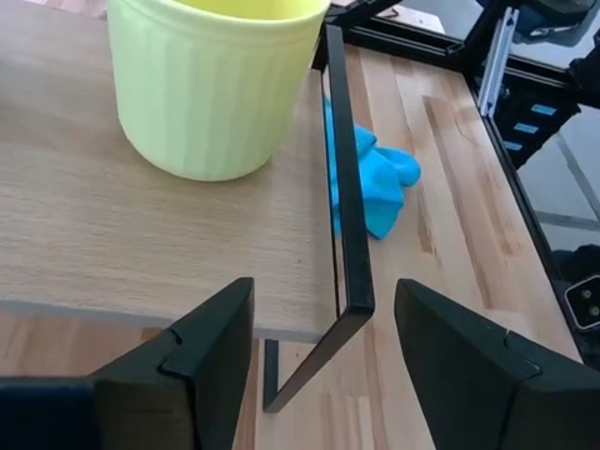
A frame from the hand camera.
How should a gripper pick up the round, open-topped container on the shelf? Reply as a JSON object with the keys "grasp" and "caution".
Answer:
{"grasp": "pinch one side of the rim, with one finger inside and one outside", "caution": "grip gently, keep it upright and avoid hitting the shelf frame"}
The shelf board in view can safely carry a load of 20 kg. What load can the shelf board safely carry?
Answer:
The shelf board can safely carry 20 kg.
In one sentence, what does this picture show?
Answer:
A robot gripper's dark jaws reach toward a black-framed wooden shelf holding a pale green container, with a crumpled blue item on the wooden surface behind the frame.
Distance, the point located at <215, 80> to the point at <346, 263>, in m? Use a full sentence.
Answer:
The Euclidean distance from the point located at <215, 80> to the point at <346, 263> measures 0.084 m.
